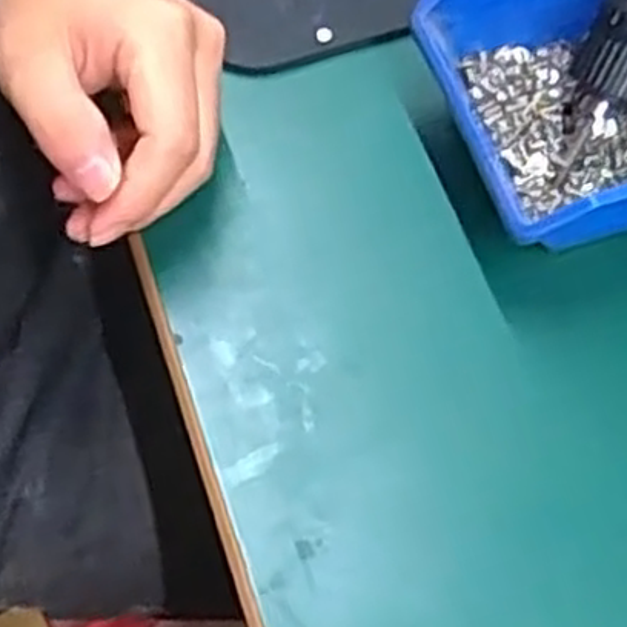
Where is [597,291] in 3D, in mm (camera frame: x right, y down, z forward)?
(108, -9, 393)

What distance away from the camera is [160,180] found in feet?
1.12

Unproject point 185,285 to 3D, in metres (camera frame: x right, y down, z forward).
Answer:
(-0.047, -0.011, 0.380)

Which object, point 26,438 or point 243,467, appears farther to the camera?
point 26,438

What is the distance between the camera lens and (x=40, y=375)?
0.49 metres

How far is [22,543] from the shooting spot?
0.49 metres

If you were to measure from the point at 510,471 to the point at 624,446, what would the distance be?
4.6 centimetres

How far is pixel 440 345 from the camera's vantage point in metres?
0.38

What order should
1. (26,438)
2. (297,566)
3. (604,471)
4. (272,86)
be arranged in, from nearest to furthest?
1. (297,566)
2. (604,471)
3. (272,86)
4. (26,438)

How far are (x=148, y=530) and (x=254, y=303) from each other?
15.9 cm

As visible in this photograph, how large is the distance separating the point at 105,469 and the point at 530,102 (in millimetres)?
254

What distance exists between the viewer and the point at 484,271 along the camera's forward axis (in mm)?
393

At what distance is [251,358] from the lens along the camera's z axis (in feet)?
1.22

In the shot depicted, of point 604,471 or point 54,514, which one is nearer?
point 604,471

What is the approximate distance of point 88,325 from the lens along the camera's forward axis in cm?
50.8

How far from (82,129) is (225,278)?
7.8cm

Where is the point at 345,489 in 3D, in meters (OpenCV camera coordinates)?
(0.011, 0.059, 0.355)

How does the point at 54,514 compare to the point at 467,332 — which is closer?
the point at 467,332

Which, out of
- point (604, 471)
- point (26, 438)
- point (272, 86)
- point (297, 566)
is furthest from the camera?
point (26, 438)

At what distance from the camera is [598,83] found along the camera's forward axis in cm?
38.4

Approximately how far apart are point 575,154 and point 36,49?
207mm

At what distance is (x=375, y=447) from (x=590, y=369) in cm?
8.8

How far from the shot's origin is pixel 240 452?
354 millimetres
